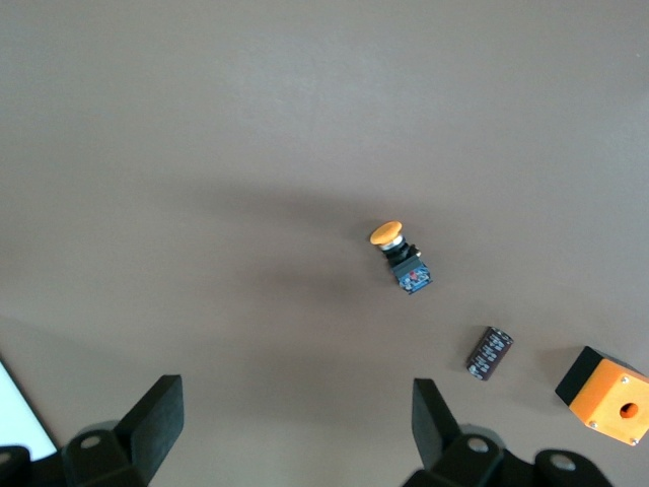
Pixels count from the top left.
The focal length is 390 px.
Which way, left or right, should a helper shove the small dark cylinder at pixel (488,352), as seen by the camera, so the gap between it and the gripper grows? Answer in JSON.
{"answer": "right"}
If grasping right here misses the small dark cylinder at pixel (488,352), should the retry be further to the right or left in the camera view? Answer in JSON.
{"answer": "right"}
